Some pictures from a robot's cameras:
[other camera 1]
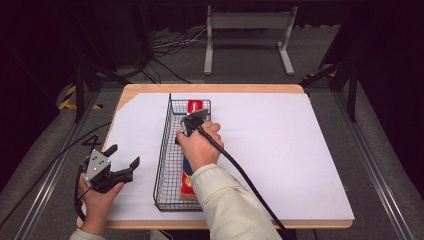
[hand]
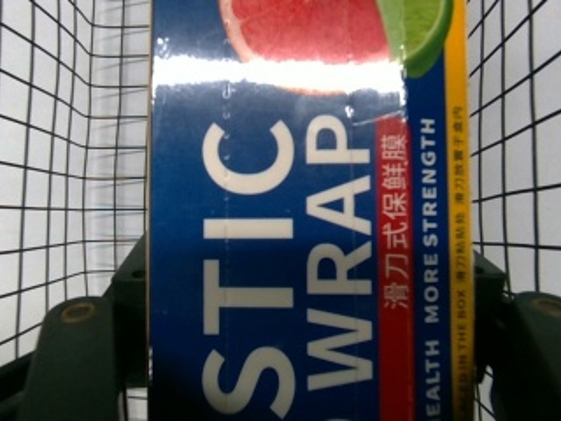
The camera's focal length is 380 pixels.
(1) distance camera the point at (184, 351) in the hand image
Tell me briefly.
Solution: 2.1 inches from the camera.
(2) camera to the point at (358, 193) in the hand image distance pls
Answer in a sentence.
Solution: I'd say 2.1 inches.
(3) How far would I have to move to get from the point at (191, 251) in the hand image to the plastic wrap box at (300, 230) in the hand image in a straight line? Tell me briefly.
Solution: About 0.6 inches.
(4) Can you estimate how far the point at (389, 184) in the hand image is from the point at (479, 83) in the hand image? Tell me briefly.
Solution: approx 4.5 inches
